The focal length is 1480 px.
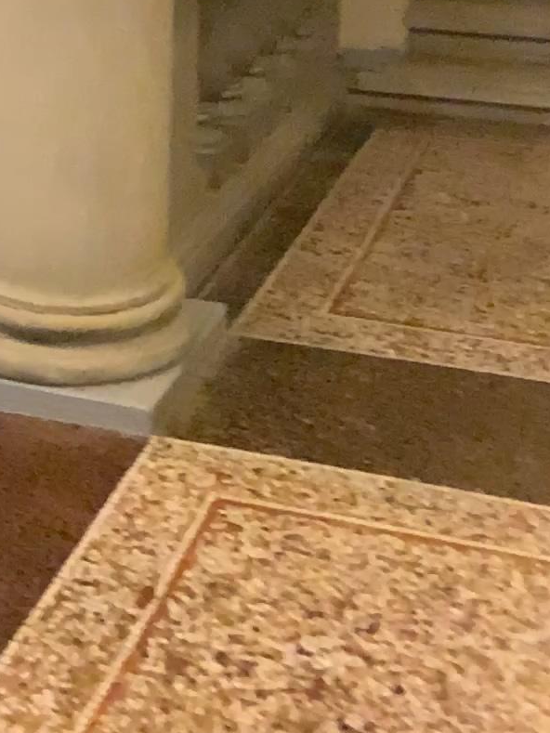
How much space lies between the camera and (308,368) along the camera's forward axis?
3180 mm

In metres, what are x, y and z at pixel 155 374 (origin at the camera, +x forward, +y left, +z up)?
(2.93, 0.24, -0.02)

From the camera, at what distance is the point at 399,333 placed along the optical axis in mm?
3365

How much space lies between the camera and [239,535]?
2582mm

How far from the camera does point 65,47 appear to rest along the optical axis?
2680 mm

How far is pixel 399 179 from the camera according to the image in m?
4.37

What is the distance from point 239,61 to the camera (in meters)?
3.89

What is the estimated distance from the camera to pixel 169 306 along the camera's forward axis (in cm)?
296

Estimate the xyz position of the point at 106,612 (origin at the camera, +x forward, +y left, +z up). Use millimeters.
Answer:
(2367, 267, -386)

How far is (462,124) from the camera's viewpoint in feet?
16.1

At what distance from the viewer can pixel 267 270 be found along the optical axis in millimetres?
3663
